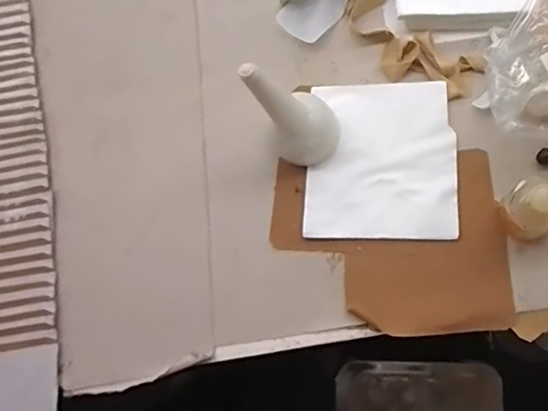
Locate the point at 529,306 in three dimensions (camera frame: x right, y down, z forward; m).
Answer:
(0.308, 0.123, 0.569)

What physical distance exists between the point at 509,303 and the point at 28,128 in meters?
0.68

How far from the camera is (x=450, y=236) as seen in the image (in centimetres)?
59.9

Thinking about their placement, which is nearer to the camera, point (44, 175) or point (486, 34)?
point (486, 34)

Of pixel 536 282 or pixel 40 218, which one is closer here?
pixel 536 282

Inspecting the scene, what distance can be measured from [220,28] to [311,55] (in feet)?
0.45

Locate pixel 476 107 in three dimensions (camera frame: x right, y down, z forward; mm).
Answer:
(266, -128, 617)

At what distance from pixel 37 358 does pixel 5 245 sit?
163mm

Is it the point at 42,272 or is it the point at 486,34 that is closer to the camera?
the point at 486,34

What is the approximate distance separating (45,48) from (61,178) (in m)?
0.20

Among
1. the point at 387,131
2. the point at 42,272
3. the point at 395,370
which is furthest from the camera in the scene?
the point at 395,370

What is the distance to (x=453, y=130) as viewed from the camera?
61.4 centimetres

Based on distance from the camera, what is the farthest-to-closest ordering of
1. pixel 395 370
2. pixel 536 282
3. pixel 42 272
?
pixel 395 370
pixel 42 272
pixel 536 282

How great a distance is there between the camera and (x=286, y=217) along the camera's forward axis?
0.67 metres

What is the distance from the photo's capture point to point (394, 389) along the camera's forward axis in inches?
34.81

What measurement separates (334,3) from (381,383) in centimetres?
63.4

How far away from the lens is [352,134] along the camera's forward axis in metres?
0.66

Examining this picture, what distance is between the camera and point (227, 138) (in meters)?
0.71

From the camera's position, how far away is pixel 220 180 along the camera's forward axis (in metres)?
0.71

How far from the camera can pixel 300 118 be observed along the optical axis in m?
0.60

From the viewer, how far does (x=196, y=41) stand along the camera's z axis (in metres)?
0.74

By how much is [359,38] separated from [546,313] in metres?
0.43

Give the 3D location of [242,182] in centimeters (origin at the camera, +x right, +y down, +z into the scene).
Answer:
(-3.2, -3.3, 69.8)
